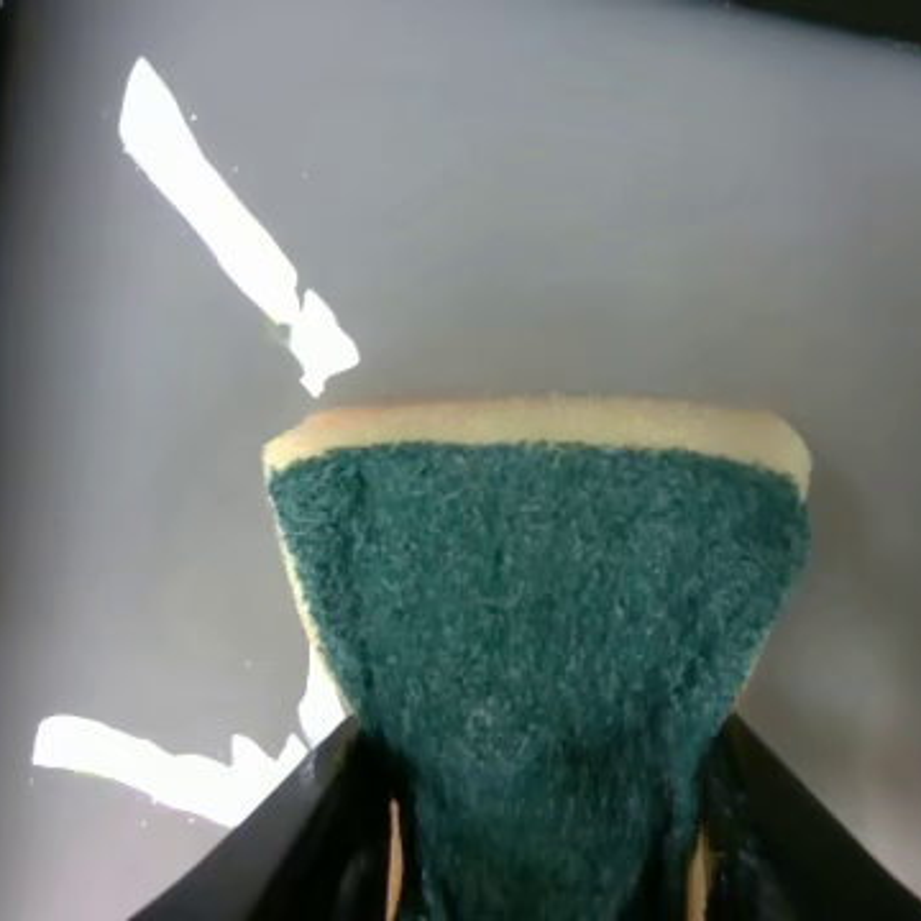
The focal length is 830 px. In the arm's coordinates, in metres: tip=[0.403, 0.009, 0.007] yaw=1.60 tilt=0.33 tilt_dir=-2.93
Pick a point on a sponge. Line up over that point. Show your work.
Sponge: at (548, 546)
Where the gripper would land: (538, 756)
Error right in the picture ≈ 0.002 m
Error up in the picture ≈ 0.028 m
Picture right, in the arm's axes = (cos(yaw), sin(yaw)) = (cos(1.60), sin(1.60)) = (-0.029, 1.000)
Picture up, in the arm's axes = (-sin(yaw), cos(yaw)) = (-1.000, -0.029)
Move = error right × picture right + error up × picture up = 0.002 × (-0.029, 1.000) + 0.028 × (-1.000, -0.029) = (-0.028, 0.001) m
New position = tip + move = (0.403, 0.009) + (-0.028, 0.001) = (0.375, 0.010) m
Length of the move = √((-0.028)² + 0.001²) = 0.028 m
Lined up before moving (within 0.02 m)? 0.028 ≥ 0.02, so no
